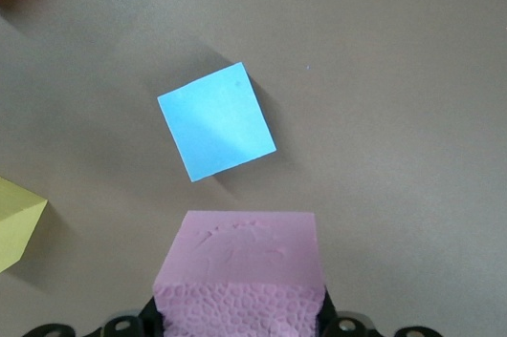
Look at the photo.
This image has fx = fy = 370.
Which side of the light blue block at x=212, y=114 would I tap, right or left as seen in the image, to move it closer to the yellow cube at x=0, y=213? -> right
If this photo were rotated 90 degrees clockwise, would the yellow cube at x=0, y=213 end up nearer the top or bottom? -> top
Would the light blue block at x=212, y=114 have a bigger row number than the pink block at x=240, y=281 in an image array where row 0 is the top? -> no
